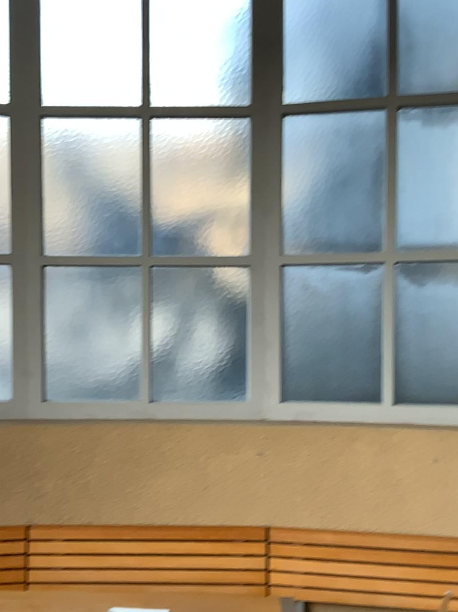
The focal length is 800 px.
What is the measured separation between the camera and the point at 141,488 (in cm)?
359

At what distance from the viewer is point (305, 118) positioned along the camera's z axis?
3812mm

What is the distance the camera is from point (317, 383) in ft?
12.3

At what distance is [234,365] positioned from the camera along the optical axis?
379 cm

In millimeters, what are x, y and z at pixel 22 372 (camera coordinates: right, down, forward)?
(-973, 312, 3706)

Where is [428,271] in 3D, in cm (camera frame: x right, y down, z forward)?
(91, -15, 370)

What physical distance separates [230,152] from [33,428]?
1589 mm

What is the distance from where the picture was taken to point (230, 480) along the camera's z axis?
11.8 ft

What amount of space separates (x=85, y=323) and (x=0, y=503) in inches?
36.0

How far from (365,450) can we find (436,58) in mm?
1788

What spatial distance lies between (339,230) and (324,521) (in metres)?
1.34

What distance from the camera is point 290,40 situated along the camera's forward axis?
385 centimetres

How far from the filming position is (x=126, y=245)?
3787 millimetres

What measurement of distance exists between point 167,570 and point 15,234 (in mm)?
1696

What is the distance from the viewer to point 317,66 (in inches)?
150

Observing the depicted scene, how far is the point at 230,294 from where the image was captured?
380cm

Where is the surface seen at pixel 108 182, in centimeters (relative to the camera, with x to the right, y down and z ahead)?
(-57, -58, 379)

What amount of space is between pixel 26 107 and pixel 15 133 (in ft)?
0.43
